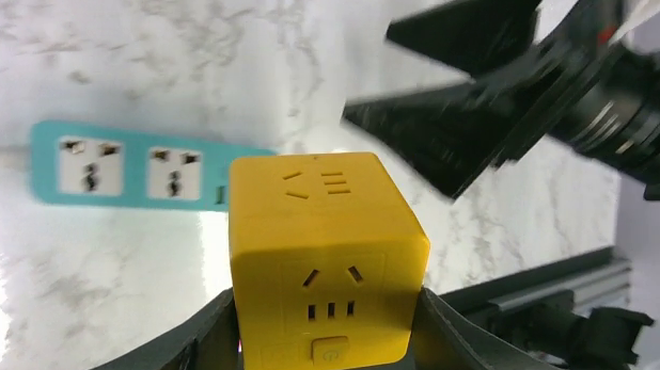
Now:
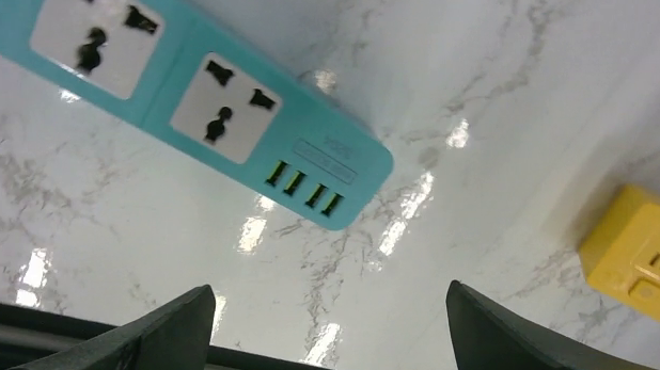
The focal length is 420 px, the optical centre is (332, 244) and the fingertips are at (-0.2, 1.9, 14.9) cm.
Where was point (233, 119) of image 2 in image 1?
[180, 176]
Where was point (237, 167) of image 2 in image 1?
[196, 203]
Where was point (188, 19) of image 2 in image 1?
[131, 136]
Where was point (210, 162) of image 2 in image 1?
[180, 207]
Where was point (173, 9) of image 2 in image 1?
[122, 134]
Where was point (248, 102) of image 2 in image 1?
[183, 163]
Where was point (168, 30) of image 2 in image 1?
[127, 146]
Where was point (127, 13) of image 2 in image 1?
[100, 149]
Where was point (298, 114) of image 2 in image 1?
[213, 155]
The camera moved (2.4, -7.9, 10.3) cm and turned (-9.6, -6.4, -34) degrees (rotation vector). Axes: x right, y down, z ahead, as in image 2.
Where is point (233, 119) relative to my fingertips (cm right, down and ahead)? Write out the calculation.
In image 1: (180, 176)
Lens distortion: small
With the camera's turn undone = (180, 176) rotated by (9.6, 6.4, 34) degrees = (307, 44)
Disparity in y = 44 - 119 = -75 px
Pixels from centre = 44 - 244 = -200 px
Depth = (focal length * move down - pixels from centre * move ahead) / disparity = (420 * (-7.9) - (-200) * 10.3) / (-75) = (-3318 - (-2060)) / (-75) = -1258 / (-75) = 16.8 cm
Right of the camera = (x - centre x) * depth / focal length = (233 - 332) * 16.8 / 420 = -4.0 cm
Down from the camera = (y - centre y) * depth / focal length = (119 - 244) * 16.8 / 420 = -5.0 cm
Offset = (right, down, depth) - fingertips = (-4.0, -5.0, 16.8) - (-0.2, 1.9, 14.9) = (-3.8, -6.9, 1.9) cm
If I closed now, would that point be between the fingertips? no
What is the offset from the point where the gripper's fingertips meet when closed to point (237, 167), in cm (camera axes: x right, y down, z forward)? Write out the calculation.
In image 1: (196, 203)
Lens distortion: small
With the camera's turn undone = (196, 203) rotated by (9.6, 6.4, 34) degrees = (306, 78)
Disparity in y = 78 - 167 = -89 px
Pixels from centre = 78 - 244 = -166 px
Depth = (focal length * move down - pixels from centre * move ahead) / disparity = (420 * (-7.9) - (-166) * 10.3) / (-89) = (-3318 - (-1709.8)) / (-89) = -1608.2 / (-89) = 18.1 cm
Right of the camera = (x - centre x) * depth / focal length = (237 - 332) * 18.1 / 420 = -4.1 cm
Down from the camera = (y - centre y) * depth / focal length = (167 - 244) * 18.1 / 420 = -3.3 cm
Offset = (right, down, depth) - fingertips = (-4.1, -3.3, 18.1) - (-0.2, 1.9, 14.9) = (-3.9, -5.2, 3.2) cm
If I closed now, would that point be between the fingertips? no
